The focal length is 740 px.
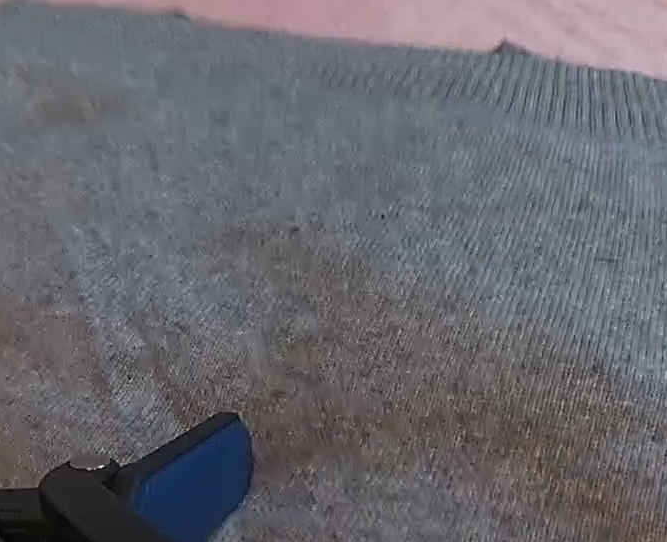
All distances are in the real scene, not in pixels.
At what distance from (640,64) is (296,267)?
18.6 cm

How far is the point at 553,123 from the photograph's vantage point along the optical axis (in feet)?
0.744

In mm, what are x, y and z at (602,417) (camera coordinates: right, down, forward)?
(52, 29, 138)

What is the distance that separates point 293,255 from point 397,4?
0.651ft

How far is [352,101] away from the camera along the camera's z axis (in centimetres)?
24.6

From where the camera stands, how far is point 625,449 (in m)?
0.132

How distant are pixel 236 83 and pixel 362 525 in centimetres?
18.1

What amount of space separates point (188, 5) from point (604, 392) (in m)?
0.297

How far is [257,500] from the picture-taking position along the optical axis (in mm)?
135

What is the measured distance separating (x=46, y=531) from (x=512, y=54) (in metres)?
0.244

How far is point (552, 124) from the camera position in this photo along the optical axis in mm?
225

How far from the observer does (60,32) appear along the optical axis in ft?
1.051

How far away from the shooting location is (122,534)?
0.252ft

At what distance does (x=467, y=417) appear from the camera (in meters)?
0.144

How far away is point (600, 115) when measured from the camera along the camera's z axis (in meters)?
0.228

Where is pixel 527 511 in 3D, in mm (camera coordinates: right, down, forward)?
(34, 45, 128)

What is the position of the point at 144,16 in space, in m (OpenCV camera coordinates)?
(-0.093, -0.116, 0.328)
